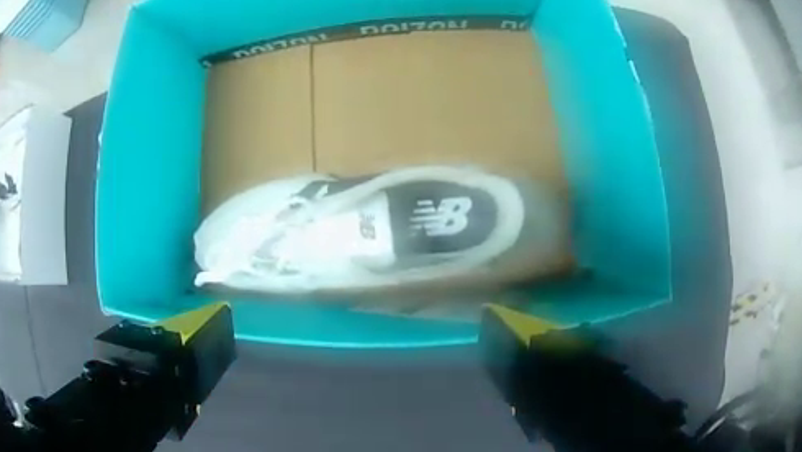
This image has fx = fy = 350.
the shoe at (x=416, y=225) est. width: 3.1 inches
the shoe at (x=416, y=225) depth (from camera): 9.2 inches
